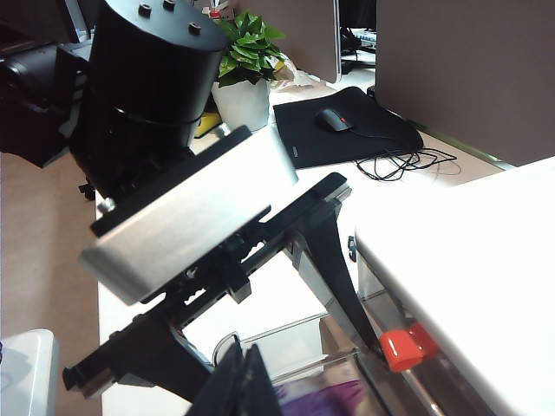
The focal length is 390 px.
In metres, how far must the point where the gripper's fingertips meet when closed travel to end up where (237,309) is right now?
0.423

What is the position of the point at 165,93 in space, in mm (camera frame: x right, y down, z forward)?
(-51, -49, 170)

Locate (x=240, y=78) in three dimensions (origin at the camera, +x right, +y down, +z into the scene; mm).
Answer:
(-95, -291, 895)

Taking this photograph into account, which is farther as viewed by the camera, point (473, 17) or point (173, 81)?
point (473, 17)

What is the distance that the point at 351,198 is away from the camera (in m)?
0.696

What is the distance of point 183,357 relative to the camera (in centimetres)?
18.5

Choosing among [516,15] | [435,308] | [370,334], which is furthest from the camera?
[516,15]

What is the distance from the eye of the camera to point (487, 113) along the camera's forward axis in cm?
70.0

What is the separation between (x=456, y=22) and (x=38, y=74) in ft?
2.311

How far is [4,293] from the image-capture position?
174.2 cm

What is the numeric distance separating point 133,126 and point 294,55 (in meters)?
1.266

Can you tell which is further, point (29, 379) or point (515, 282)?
point (29, 379)

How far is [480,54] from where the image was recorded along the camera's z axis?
67.0 centimetres

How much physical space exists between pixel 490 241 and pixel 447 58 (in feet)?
2.158

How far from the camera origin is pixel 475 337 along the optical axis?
0.152 m

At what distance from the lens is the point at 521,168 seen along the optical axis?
0.786 feet

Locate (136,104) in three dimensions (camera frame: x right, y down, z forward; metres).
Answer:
(-0.063, -0.044, 0.172)

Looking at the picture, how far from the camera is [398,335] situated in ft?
0.603

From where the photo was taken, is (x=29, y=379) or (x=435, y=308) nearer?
(x=435, y=308)

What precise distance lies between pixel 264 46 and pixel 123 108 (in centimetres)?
77.0

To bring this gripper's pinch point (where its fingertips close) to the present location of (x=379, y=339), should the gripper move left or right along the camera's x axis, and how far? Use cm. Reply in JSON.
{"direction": "right", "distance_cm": 5.5}

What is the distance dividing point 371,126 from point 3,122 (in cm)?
78.5

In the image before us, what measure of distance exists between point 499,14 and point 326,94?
615mm

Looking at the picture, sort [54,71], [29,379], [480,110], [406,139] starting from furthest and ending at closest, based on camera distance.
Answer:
[406,139], [480,110], [29,379], [54,71]

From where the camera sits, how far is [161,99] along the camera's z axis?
0.172m

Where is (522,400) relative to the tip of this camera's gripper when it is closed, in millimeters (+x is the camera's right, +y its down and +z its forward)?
(87, 26, 33)

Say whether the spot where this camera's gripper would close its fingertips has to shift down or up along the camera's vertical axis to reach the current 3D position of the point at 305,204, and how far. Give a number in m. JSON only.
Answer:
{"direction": "up", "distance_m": 0.038}
